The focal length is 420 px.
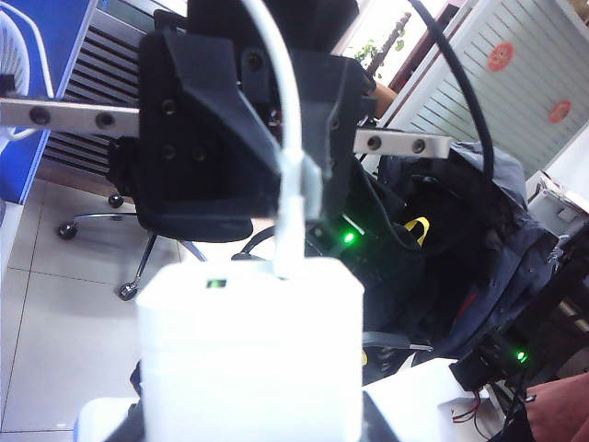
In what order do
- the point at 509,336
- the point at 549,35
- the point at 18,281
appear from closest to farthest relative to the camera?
the point at 509,336 < the point at 18,281 < the point at 549,35

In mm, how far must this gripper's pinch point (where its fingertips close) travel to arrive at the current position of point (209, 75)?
112

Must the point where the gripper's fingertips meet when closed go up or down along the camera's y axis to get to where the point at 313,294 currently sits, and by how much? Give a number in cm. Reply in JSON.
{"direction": "up", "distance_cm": 2.4}

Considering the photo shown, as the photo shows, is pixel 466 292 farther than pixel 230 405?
Yes

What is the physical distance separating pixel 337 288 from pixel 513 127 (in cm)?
186.7

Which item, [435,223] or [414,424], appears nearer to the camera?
[414,424]

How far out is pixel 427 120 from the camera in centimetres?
160.7

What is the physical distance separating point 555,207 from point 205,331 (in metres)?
1.928

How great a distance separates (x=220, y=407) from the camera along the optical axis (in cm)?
7.9

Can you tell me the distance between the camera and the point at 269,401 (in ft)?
0.265

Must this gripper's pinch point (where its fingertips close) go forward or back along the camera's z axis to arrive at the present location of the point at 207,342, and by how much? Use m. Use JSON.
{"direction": "back", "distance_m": 0.018}

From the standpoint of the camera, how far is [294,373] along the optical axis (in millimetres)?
80

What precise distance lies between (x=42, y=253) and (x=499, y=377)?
1.333 meters

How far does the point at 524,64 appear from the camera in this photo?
1548 millimetres

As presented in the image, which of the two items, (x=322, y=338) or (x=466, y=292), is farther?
(x=466, y=292)

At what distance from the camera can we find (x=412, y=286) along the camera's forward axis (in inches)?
42.00

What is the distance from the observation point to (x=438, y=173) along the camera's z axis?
1088 millimetres

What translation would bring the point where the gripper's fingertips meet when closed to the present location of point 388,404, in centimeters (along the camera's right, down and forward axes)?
(14.6, 25.1, 56.9)

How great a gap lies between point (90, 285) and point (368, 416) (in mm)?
1456

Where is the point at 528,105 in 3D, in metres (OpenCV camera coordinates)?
(0.892, -0.460, 1.656)

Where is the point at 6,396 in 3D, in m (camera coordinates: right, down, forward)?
(-0.689, 0.407, 0.971)

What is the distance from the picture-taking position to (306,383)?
8.1 cm

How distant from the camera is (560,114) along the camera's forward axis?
171.7 centimetres

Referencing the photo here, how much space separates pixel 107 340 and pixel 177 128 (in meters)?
1.287

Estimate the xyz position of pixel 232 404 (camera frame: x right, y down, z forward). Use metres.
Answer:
(-0.013, 0.035, 0.080)

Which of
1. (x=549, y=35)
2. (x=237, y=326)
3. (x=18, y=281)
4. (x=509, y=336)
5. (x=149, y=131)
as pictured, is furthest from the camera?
(x=549, y=35)

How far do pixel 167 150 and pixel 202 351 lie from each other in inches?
3.29
